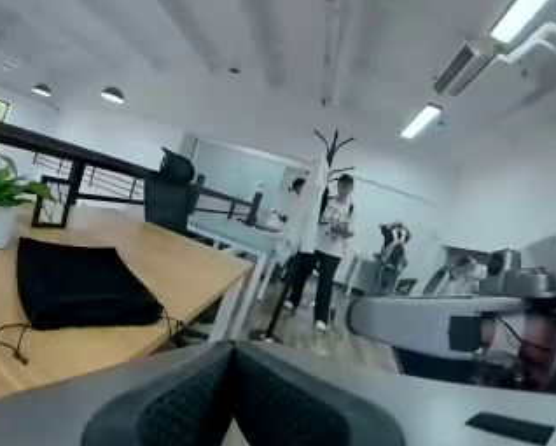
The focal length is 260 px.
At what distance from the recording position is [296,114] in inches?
206.27

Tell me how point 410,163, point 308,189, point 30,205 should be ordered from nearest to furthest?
1. point 30,205
2. point 308,189
3. point 410,163

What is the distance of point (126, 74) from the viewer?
5.17 meters

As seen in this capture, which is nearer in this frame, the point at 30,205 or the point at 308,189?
the point at 30,205

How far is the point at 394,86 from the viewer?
394.6 cm

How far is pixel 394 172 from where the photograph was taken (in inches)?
202.31

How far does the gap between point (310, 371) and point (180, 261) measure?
30.78 inches

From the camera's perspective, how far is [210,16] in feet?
11.37

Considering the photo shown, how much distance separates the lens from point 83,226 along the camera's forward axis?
2.378 ft

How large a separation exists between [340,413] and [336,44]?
13.108ft

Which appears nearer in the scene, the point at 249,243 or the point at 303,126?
the point at 249,243

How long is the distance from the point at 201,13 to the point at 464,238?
602.1 cm

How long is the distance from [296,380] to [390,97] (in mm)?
5153

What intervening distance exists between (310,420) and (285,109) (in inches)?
224.77

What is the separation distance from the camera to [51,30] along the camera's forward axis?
3249 millimetres

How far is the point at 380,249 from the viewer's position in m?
4.98

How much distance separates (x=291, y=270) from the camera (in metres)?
1.94

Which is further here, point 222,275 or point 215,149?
point 215,149

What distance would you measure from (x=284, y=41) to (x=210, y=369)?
15.497 feet

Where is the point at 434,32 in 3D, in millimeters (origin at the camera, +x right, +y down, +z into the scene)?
(1903, -2153, 2517)

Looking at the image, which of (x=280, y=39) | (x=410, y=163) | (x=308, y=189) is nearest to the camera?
(x=308, y=189)

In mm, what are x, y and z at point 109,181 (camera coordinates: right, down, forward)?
(-3776, -956, 5129)

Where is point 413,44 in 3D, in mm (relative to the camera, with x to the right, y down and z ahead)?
(1799, -2211, 2872)
